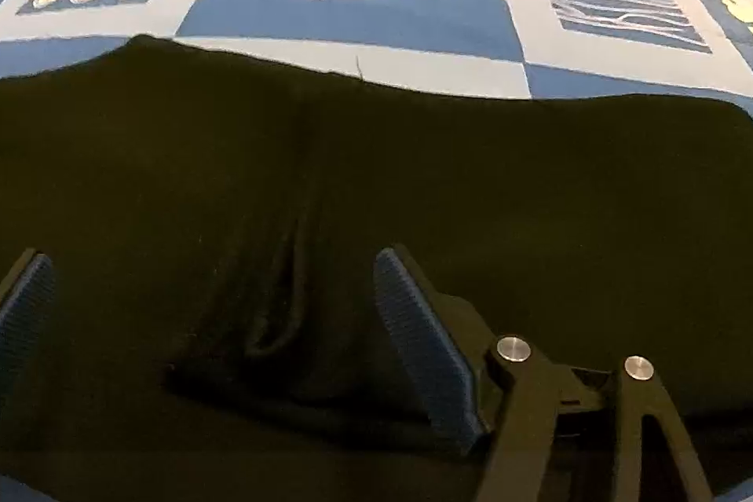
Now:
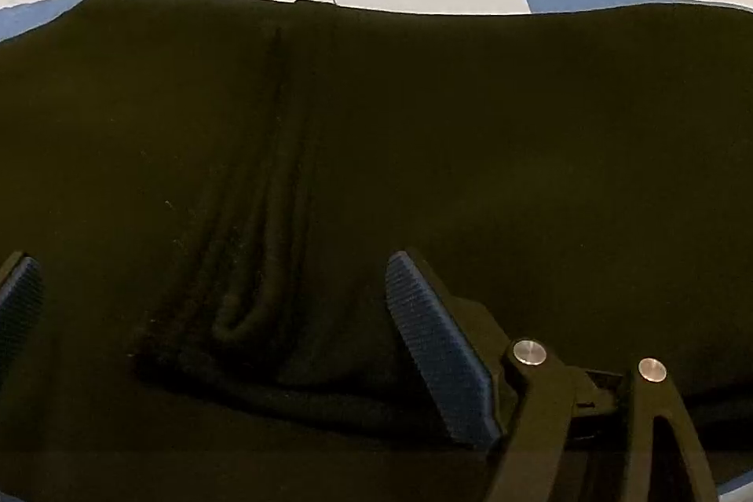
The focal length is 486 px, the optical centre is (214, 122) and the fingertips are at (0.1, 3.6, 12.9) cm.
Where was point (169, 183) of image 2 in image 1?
[200, 221]
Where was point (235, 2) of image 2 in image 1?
[268, 66]
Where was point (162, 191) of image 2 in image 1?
[195, 227]
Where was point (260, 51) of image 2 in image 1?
[290, 112]
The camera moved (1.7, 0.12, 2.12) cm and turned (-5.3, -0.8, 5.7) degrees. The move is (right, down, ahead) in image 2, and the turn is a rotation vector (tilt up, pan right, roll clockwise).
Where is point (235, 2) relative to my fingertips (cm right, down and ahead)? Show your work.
Same point in image 1: (268, 66)
Lens distortion: small
With the camera's turn undone = (268, 66) rotated by (5.3, 0.8, -5.7) degrees = (268, 14)
Disparity in x = 268 - 235 = 33 px
Pixels from centre = 268 - 214 = 54 px
Depth = (focal length · move right - pixels from centre · move ahead) / disparity = (486 · 1.7 - 54 · 2.12) / 33 = (826.2 - 114.48) / 33 = 711.72 / 33 = 21.6 cm
Right of the camera ≈ 1.0 cm
Down from the camera ≈ -5.5 cm
Offset = (right, down, depth) - fingertips = (1.0, -5.5, 21.6) - (0.1, 3.6, 12.9) = (0.9, -9.1, 8.7) cm
Would the fingertips close on that exact spot? no
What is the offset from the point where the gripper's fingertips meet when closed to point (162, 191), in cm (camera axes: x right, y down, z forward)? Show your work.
Same point in image 1: (195, 227)
Lens distortion: small
With the camera's turn undone = (195, 227) rotated by (5.3, 0.8, -5.7) degrees = (210, 182)
Disparity in x = 210 - 162 = 48 px
Pixels from centre = 210 - 214 = -4 px
Depth = (focal length · move right - pixels from centre · move ahead) / disparity = (486 · 1.7 - (-4) · 2.12) / 48 = (826.2 - (-8.48)) / 48 = 834.68 / 48 = 17.4 cm
Right of the camera = (x - centre x) · depth / focal length = (162 - 214) · 17.4 / 486 = -1.9 cm
Down from the camera = (y - centre y) · depth / focal length = (191 - 122) · 17.4 / 486 = 2.5 cm
Offset = (right, down, depth) - fingertips = (-1.9, 2.5, 17.4) - (0.1, 3.6, 12.9) = (-2.0, -1.1, 4.5) cm
Would the fingertips close on that exact spot? no
